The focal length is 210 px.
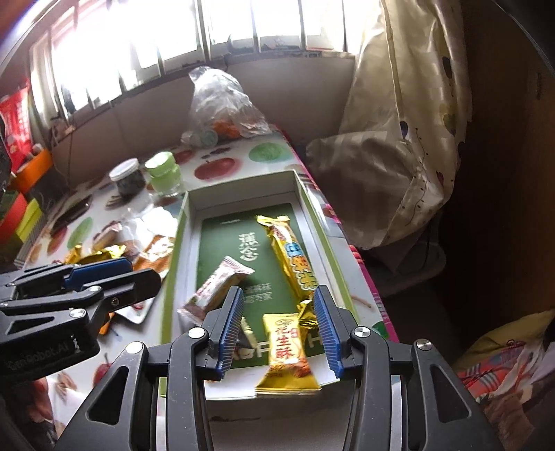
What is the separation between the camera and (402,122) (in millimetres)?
372

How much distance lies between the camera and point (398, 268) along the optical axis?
0.537 meters

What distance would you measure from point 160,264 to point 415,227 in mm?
521

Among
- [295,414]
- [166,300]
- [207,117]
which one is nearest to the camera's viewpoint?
[295,414]

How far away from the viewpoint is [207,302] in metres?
0.169

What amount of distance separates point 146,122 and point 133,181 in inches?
11.32

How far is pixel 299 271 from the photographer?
0.574ft

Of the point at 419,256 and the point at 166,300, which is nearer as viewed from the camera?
the point at 166,300

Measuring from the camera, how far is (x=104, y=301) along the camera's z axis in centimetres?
7.6

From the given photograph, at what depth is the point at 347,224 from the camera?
0.559 meters

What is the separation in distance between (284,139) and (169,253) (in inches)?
14.07

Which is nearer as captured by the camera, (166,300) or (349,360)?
(349,360)

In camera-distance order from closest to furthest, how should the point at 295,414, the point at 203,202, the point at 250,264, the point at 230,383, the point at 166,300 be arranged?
1. the point at 295,414
2. the point at 230,383
3. the point at 166,300
4. the point at 250,264
5. the point at 203,202

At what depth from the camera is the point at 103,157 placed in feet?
1.635

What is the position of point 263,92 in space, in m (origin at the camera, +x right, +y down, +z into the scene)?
(-0.039, -0.412, 0.511)

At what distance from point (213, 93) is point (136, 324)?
0.448 m

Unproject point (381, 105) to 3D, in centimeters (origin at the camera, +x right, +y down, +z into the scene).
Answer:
(30.4, -37.9, 47.7)

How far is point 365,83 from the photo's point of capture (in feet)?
1.508

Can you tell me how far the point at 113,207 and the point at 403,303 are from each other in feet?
2.991

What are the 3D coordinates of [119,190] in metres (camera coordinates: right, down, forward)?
(-0.329, -0.094, 0.349)

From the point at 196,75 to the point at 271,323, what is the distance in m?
0.514

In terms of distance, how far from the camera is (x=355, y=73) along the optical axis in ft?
1.518

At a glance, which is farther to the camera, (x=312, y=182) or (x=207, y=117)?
(x=207, y=117)
